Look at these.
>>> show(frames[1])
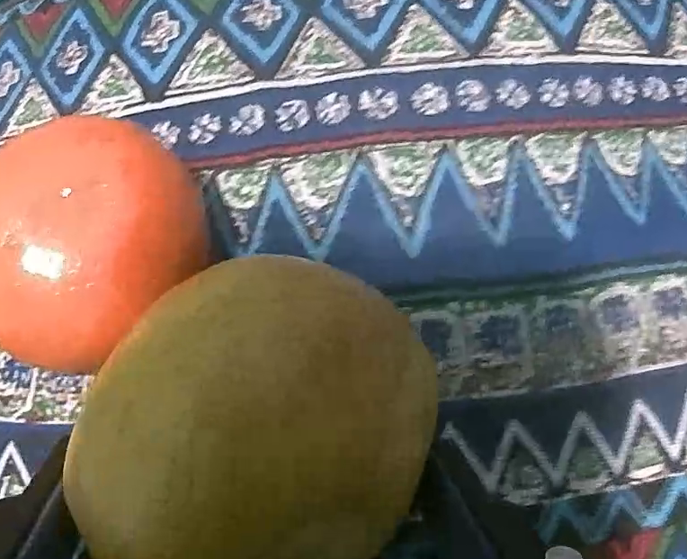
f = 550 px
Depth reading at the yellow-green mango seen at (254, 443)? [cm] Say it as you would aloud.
Eight centimetres.
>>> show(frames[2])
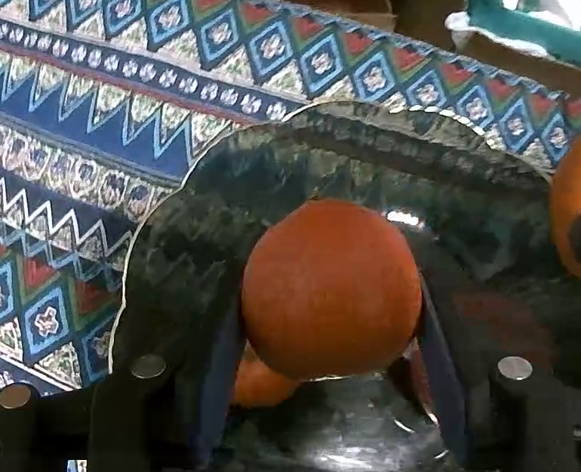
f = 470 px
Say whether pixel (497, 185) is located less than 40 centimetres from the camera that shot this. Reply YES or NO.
YES.
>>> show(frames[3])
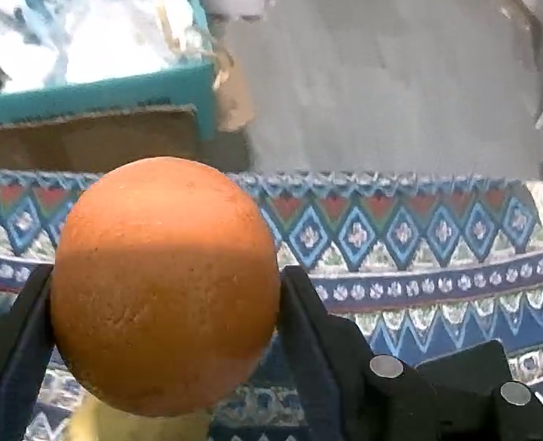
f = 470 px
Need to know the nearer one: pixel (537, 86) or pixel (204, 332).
Pixel (204, 332).
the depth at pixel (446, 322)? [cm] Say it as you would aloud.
Thirty-three centimetres.
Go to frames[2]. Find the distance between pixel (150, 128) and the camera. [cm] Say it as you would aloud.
Twenty-seven centimetres.
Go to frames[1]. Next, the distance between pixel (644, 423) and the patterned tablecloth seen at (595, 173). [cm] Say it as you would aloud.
Eight centimetres.
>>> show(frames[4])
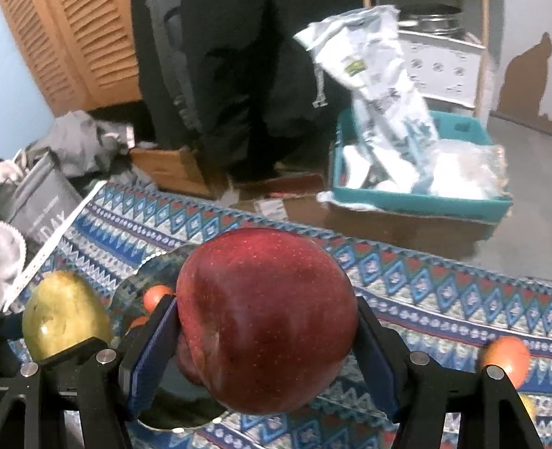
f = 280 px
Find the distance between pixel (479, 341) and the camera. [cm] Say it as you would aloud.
Twenty-six centimetres.
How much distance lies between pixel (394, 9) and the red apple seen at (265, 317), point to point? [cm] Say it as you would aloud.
Fifty-eight centimetres.
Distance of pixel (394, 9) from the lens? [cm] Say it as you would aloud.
Thirty-nine centimetres.
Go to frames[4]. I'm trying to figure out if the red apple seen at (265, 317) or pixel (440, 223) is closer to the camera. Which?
The red apple seen at (265, 317).
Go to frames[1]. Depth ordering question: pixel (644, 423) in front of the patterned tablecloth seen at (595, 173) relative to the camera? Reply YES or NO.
YES.
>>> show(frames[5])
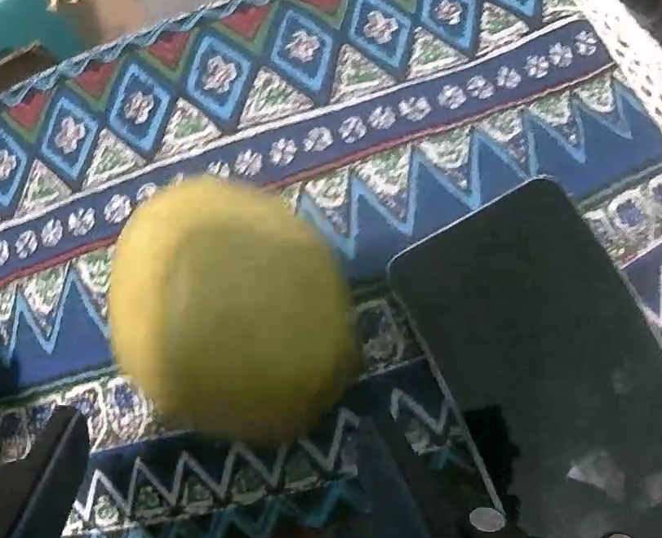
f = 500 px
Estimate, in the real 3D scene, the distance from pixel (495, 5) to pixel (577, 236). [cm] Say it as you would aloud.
Eleven centimetres.
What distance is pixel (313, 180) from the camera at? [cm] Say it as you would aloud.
Nineteen centimetres.
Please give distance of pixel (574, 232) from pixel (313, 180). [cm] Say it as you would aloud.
Ten centimetres.
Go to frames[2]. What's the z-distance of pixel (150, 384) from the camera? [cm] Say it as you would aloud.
Eight centimetres.
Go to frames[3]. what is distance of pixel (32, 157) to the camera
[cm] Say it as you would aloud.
Fifty-one centimetres.
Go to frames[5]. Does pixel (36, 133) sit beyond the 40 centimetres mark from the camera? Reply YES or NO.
NO.
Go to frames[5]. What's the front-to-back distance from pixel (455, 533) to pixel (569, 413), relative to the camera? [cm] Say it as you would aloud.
Seven centimetres.
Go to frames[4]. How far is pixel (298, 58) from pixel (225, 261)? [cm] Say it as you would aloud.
Fifty-two centimetres.
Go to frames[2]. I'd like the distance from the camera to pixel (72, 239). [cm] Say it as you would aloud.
Twenty-four centimetres.
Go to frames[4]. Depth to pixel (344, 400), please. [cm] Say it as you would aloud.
Twenty-five centimetres.
